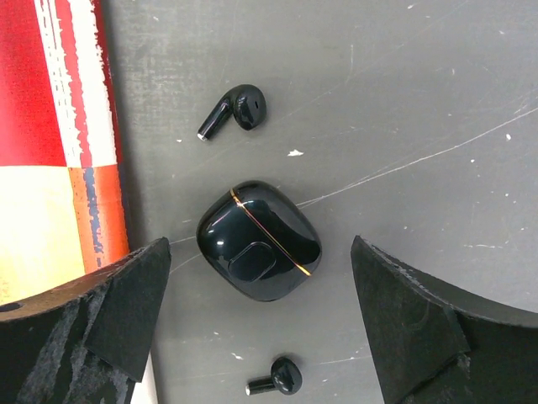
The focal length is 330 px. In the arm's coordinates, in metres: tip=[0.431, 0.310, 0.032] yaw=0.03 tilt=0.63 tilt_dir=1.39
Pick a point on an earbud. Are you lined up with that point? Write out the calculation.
Earbud: pixel (244, 101)
Where the gripper would land if lowered vertically: (260, 249)
Offset right in the image: about -0.007 m
Offset up in the image: about 0.064 m
Image right, in the arm's axes = (cos(yaw), sin(yaw)) = (cos(0.03), sin(0.03)) = (1.000, 0.030)
Image up, in the arm's axes = (-sin(yaw), cos(yaw)) = (-0.030, 1.000)
Move = offset right * image right + offset up * image up = -0.007 * (1.000, 0.030) + 0.064 * (-0.030, 1.000) = (-0.009, 0.064) m
Goal = tip + move = (0.431, 0.310) + (-0.009, 0.064) = (0.422, 0.374) m
Distance to move = sqrt((-0.009)^2 + 0.064^2) = 0.065 m
Lined up (within 0.02 m)? 0.065 >= 0.02, so no
